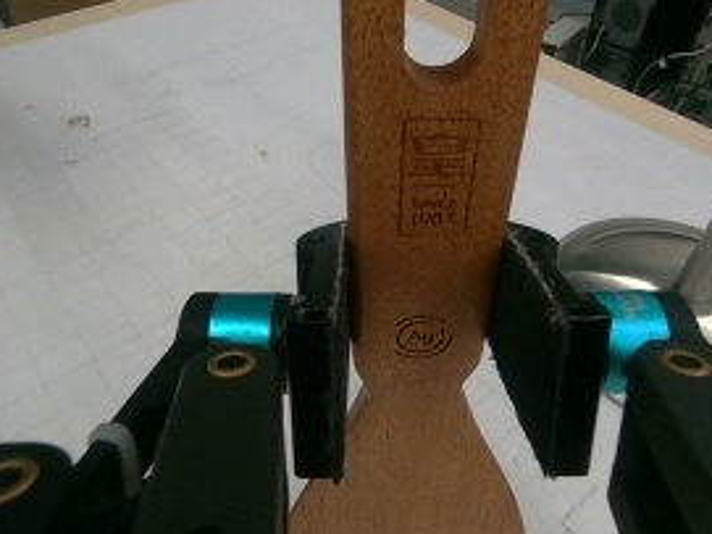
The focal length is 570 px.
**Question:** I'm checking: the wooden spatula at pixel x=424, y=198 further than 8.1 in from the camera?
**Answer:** no

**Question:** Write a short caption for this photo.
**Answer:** Wooden utensil held in a robot gripper

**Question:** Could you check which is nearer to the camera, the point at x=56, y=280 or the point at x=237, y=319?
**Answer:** the point at x=237, y=319

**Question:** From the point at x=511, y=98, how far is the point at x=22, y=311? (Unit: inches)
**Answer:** 12.2 in

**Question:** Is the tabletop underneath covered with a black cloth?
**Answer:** No, its surface is whitish.

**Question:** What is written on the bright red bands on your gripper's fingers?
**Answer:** The bands on my gripper's fingers are bright blue, not red.

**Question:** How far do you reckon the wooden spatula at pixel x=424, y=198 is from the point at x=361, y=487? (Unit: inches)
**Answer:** 2.3 in

